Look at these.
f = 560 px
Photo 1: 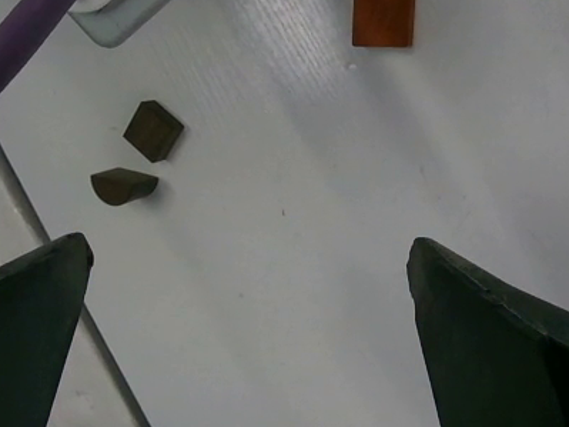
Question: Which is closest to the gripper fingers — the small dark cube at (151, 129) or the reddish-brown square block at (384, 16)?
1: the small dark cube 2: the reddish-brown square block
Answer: 2

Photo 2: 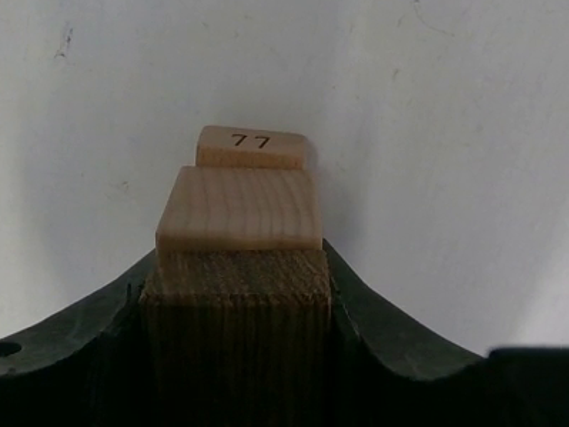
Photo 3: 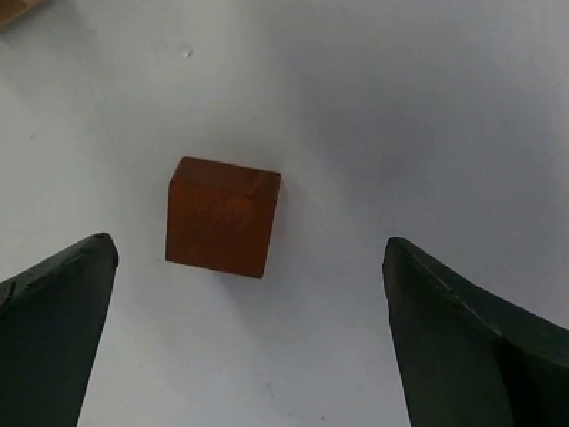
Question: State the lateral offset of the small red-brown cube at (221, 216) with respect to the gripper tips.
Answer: 0.3 inches to the left.

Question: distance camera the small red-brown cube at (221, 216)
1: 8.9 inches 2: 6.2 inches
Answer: 2

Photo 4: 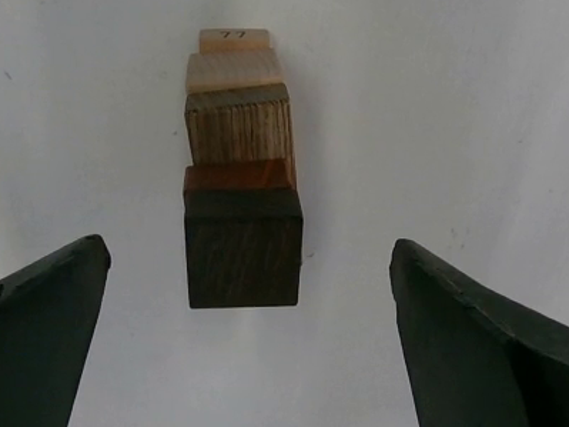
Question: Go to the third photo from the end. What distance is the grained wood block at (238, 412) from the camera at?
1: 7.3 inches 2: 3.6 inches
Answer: 2

